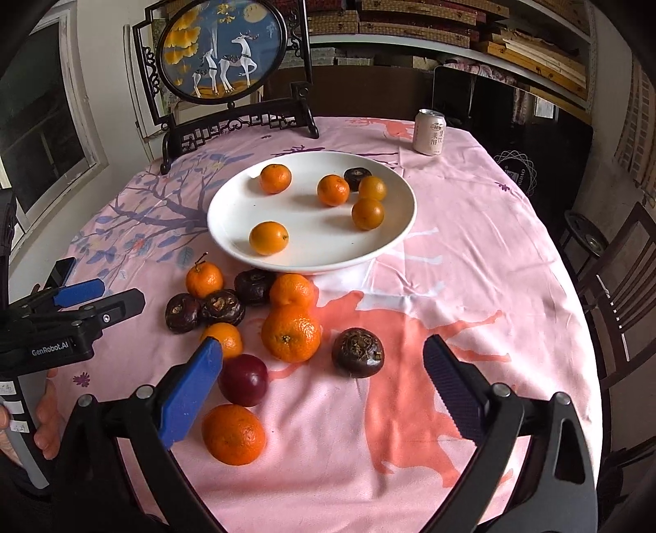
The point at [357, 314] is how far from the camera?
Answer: Somewhere near 22.1 cm.
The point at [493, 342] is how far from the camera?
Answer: Somewhere near 18.2 cm.
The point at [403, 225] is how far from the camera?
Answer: Somewhere near 25.9 cm.
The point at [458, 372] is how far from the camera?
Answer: Somewhere near 7.8 cm.
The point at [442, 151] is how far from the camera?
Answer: Somewhere near 46.3 cm.
